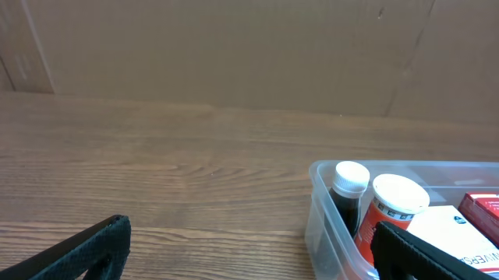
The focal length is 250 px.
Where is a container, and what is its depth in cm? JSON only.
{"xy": [447, 178], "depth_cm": 28.2}
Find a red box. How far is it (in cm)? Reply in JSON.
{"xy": [479, 206], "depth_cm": 27.9}
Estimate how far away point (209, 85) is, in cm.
58.3
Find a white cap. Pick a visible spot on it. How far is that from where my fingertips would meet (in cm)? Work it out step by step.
Where the fingertips would meet: at (248, 230), depth ≈ 9.5 cm
White cap: at (351, 181), depth ≈ 21.5 cm
Forward = object depth - fingertip depth = 21.5 - 9.5 = 12.0 cm
Right of the fingertips ≈ 8.6 cm
Down from the fingertips ≈ 0.1 cm
Total distance = √(forward² + right² + down²) = √(12.0² + 8.6² + 0.1²) = 14.8 cm
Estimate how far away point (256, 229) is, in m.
0.302
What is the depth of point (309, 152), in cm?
46.0
